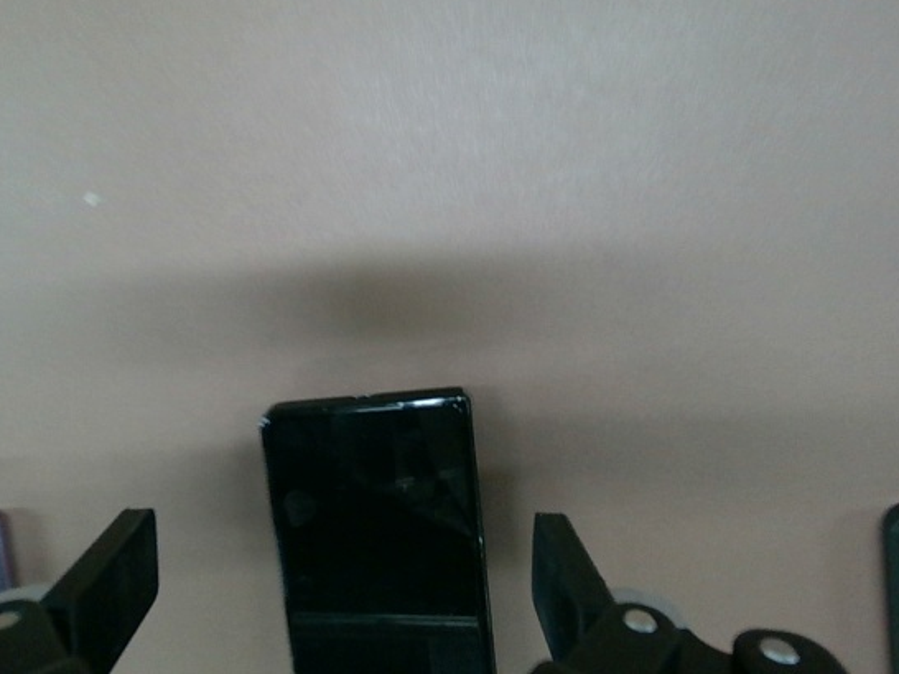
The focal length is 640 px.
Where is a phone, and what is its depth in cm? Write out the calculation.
Position in the image: (372, 475)
Edges: (278, 549), (481, 528)
Apparent size = sqrt((481 - 278)**2 + (549 - 528)**2) = 204 px
Physical size ~ 6.7 cm
Distance = focal length * physical size / apparent size = 640 * 6.7 / 204 = 21.0 cm
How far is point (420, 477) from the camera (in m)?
0.20
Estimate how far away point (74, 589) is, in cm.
11.6
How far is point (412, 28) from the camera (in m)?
0.20
